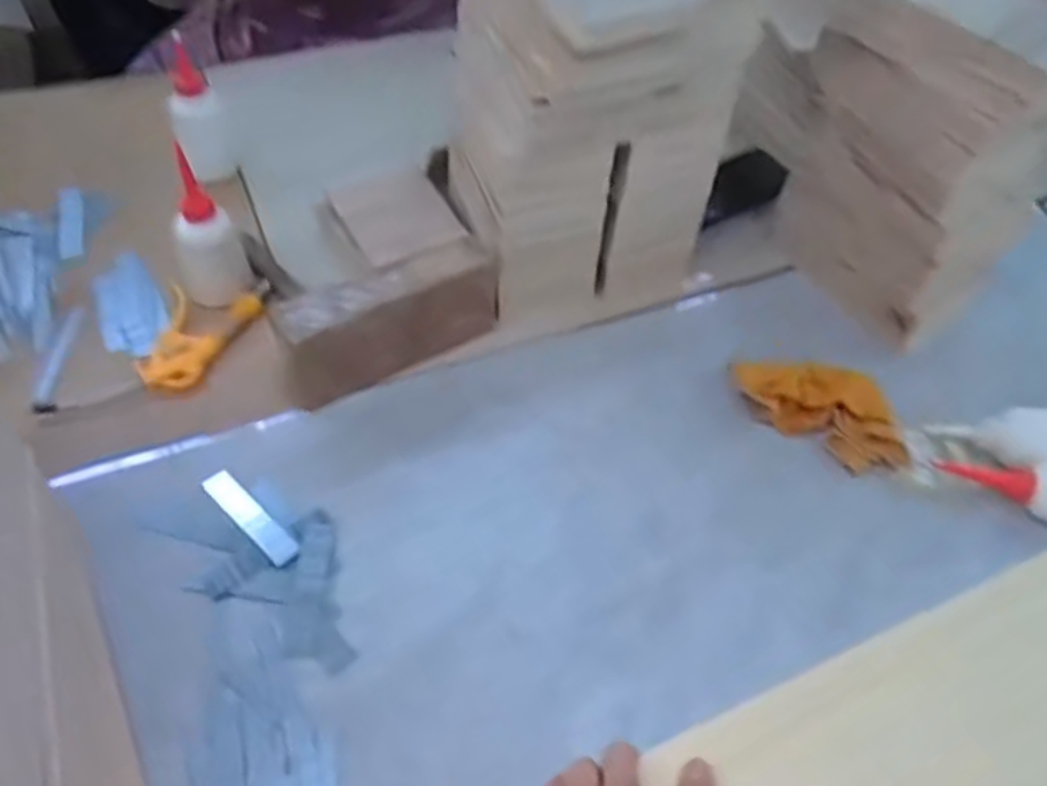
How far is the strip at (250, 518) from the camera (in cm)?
70.3
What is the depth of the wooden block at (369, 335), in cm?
78.2
